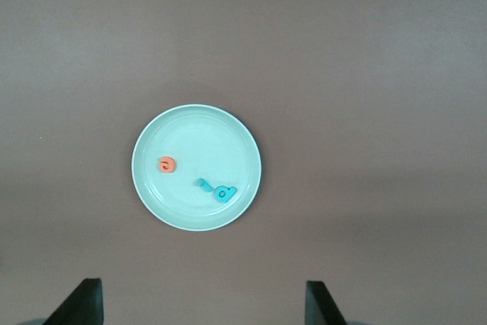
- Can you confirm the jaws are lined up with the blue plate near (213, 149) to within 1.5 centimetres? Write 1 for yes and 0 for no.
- 0
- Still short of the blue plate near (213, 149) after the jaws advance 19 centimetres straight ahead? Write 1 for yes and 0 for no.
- 1
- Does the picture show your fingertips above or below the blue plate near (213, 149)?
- below
